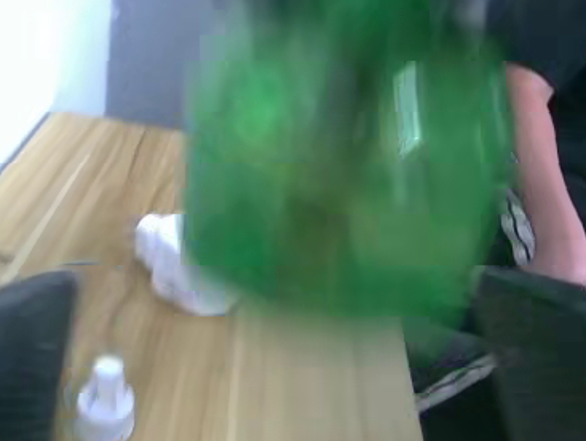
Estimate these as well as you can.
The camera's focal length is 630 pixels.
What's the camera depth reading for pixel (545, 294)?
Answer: About 89mm.
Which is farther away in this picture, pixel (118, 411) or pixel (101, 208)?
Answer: That would be pixel (101, 208).
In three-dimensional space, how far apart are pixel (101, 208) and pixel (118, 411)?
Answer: Roughly 194mm.
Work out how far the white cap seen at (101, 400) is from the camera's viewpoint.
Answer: 275mm from the camera.
